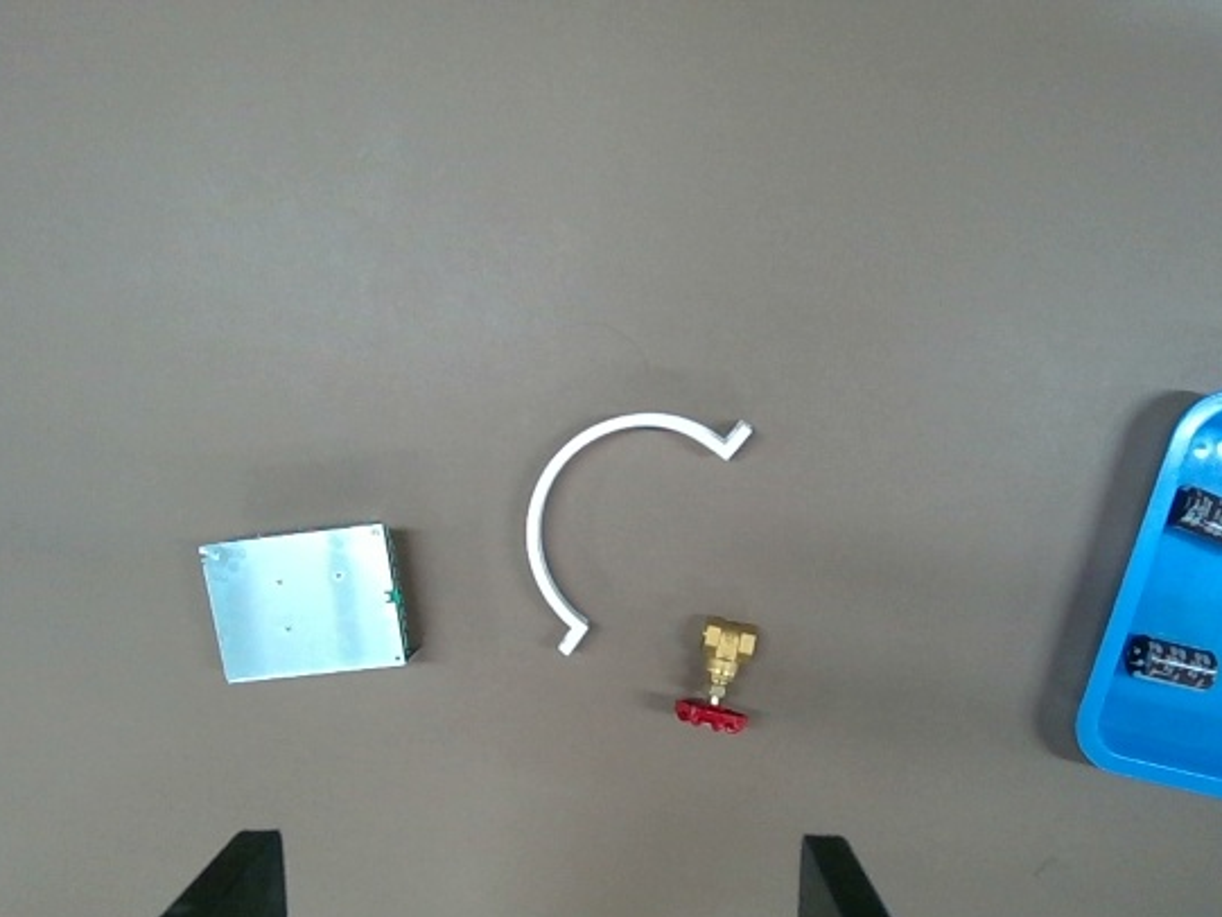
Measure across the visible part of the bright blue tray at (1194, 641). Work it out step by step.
Physical span ≈ 26.0 cm
Edges: (1194, 405), (1194, 789)
Span in pixels = 789 - 405 = 384 px
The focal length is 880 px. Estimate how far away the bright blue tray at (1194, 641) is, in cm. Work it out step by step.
Depth = focal length * physical span / span in pixels = 880 * 26.0 / 384 = 59.6 cm
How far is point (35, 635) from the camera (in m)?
0.647
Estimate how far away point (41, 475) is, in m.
0.626
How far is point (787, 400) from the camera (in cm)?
59.2
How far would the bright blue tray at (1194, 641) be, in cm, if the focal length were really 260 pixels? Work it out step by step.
Depth = focal length * physical span / span in pixels = 260 * 26.0 / 384 = 17.6 cm
